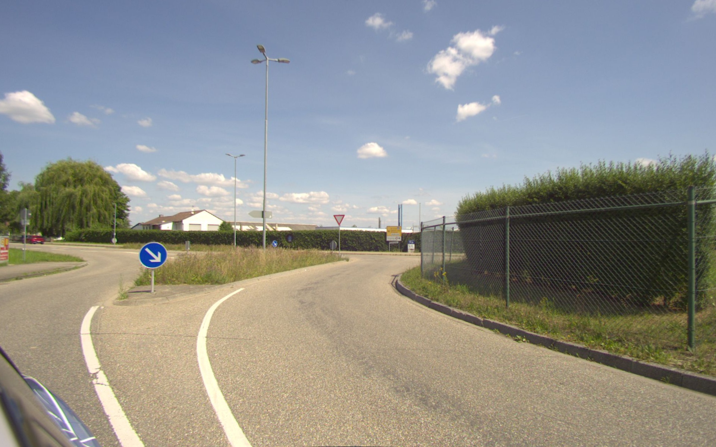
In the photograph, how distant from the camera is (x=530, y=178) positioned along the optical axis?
8791 millimetres

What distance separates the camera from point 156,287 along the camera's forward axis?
9961 mm

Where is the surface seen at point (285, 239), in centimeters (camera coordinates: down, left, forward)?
(215, 852, 4751)

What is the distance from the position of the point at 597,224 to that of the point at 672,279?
58.8 inches

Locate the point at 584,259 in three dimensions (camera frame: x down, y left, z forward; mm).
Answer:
(758, -4837, 7771)

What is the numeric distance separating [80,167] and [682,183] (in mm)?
90633

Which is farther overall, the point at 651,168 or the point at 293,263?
the point at 293,263

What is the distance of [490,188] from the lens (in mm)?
10757

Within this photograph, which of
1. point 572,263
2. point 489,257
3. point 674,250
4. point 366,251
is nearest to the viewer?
point 674,250

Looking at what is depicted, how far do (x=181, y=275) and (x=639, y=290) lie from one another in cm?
1115

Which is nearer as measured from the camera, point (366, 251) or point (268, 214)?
point (268, 214)

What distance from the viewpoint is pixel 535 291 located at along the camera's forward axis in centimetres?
852

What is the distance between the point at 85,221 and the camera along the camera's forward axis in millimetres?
72329

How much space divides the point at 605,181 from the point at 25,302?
12.6 metres

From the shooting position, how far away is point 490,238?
1087 centimetres

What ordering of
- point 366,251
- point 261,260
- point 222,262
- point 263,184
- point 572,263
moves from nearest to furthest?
point 572,263 < point 222,262 < point 261,260 < point 263,184 < point 366,251

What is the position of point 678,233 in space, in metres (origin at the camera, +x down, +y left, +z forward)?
(0.18, -5.39, 6.15)

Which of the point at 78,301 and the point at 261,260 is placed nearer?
the point at 78,301

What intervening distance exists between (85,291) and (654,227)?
13.3 metres

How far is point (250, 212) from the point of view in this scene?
712 inches

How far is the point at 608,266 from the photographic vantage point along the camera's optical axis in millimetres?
7315

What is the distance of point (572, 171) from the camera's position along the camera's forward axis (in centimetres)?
805

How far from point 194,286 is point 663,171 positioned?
10861mm
